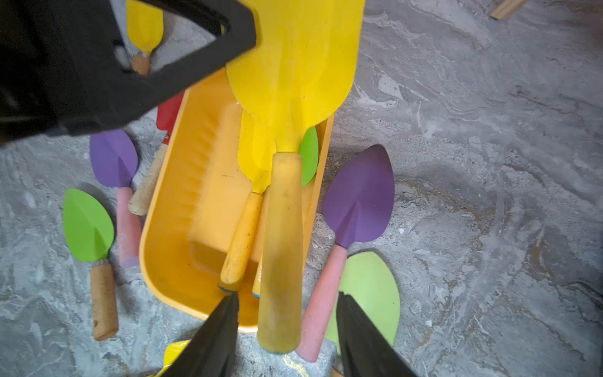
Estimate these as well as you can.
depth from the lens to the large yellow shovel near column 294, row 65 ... 12 cm
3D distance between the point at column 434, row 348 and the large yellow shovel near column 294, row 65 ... 27 cm
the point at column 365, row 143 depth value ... 26 cm
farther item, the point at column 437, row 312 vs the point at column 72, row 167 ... the point at column 72, row 167
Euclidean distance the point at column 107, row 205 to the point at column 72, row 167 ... 10 cm
